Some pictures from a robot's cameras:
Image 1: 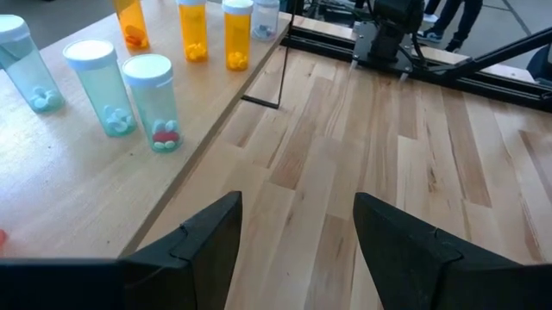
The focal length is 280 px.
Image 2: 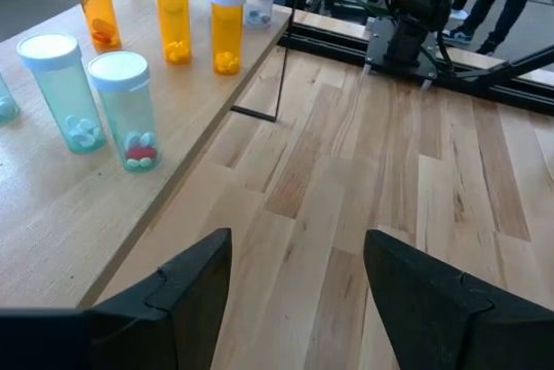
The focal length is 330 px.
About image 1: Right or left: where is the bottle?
Left.
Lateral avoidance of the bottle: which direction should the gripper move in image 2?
Right.
